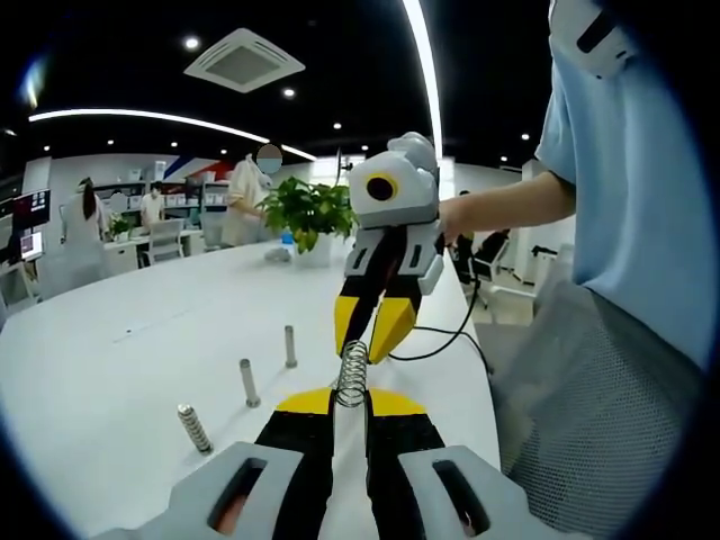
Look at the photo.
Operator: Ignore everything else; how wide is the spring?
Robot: 1.6 cm
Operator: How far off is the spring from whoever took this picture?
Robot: 12.8 cm
